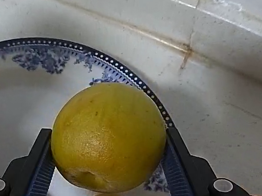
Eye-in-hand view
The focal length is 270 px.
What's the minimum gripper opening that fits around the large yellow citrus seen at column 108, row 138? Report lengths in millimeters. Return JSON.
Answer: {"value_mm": 43}
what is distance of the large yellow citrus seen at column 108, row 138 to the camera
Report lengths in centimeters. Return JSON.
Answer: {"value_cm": 8.8}
